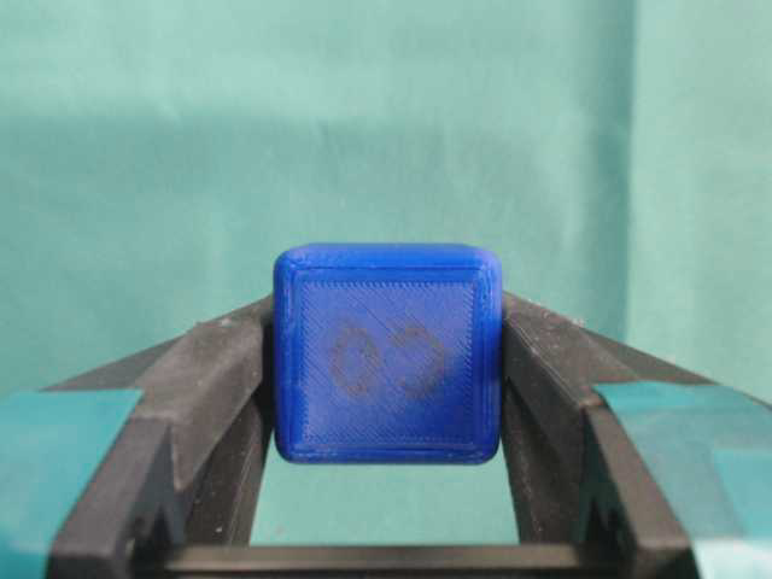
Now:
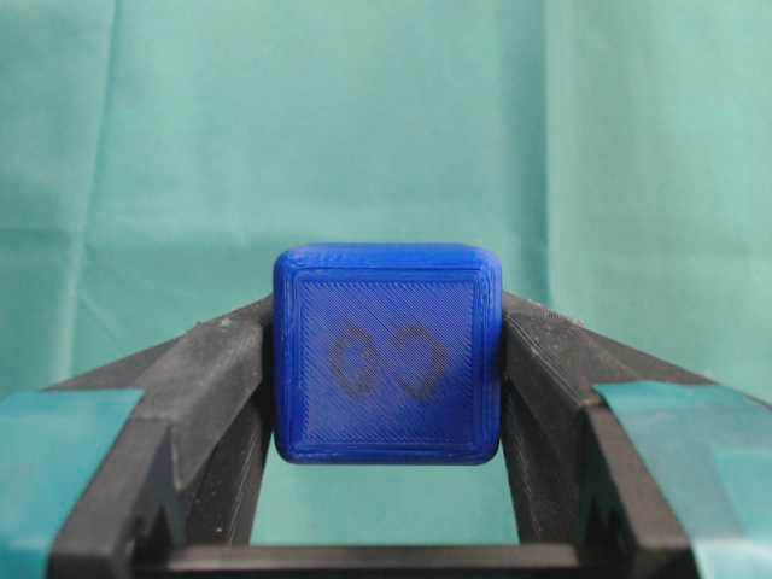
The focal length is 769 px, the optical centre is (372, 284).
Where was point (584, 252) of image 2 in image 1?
[682, 140]
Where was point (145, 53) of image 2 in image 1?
out of view
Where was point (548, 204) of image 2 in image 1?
[632, 67]
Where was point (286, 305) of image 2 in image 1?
moved
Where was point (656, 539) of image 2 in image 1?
on the gripper
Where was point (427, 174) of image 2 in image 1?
[454, 18]
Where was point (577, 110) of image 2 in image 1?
out of view
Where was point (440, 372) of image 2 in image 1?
moved
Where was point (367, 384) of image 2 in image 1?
moved
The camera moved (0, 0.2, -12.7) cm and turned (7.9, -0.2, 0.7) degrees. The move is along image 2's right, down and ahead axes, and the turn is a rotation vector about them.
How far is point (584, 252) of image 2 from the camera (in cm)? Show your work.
Same point in image 1: (682, 140)
Lens distortion: small
Corrected for the turn = (682, 140) rotated by (-7.9, 0.2, -0.7) degrees = (679, 244)
Shift in x = 679 − 584 = 95 px
Pixels from centre = 679 − 372 = 307 px
Depth = (focal length × move right − pixels from centre × move ahead) ÷ shift = (769 × 0 − 307 × (-12.7)) ÷ 95 = (0 − (-3898.9)) ÷ 95 = 3898.9 ÷ 95 = 41.0 cm
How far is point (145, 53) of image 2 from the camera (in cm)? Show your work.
Same point in image 1: out of view, so can't triangulate
Depth by eye ≈ 42.3 cm
